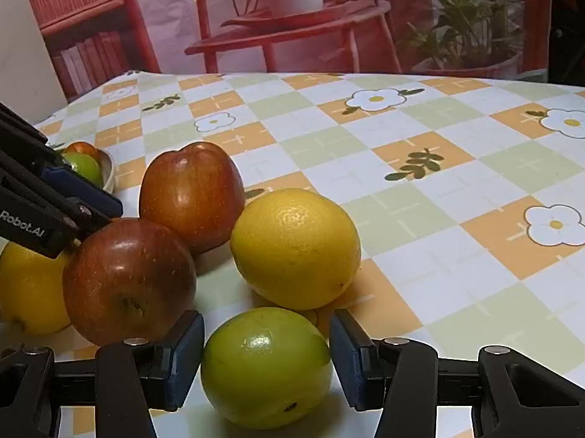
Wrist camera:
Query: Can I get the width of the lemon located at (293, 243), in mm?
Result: Around 58 millimeters across.
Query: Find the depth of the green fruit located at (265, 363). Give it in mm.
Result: Looks like 130 millimeters.
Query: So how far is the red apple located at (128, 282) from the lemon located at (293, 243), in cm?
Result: I'd say 7.2 centimeters.
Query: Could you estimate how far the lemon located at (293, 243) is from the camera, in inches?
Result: 7.5 inches, roughly.
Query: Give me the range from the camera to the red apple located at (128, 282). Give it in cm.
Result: The camera is 18.9 centimeters from the red apple located at (128, 282).
